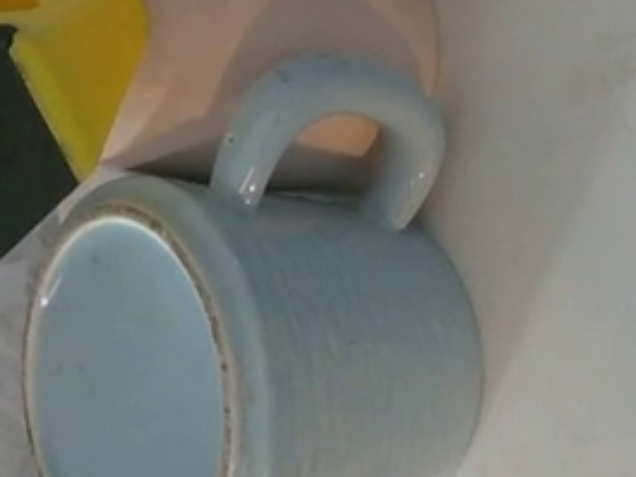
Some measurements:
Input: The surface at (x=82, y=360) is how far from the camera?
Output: The surface at (x=82, y=360) is at a depth of 9.3 in.
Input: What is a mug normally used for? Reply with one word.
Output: Drinking
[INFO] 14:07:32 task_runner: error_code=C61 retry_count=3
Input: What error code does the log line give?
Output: C61
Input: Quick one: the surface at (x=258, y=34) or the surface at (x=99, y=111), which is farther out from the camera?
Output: Of the pair the surface at (x=99, y=111) and the surface at (x=258, y=34), the one farther out is the surface at (x=258, y=34).
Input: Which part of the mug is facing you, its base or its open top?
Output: Its base
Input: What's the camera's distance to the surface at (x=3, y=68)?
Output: The range from the camera to the surface at (x=3, y=68) is 6.7 in.
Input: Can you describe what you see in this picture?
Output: A light blue mug with a curved handle is tipped over so its base shows, with a pale surface beside it and pinkish, yellow and dark items behind it.
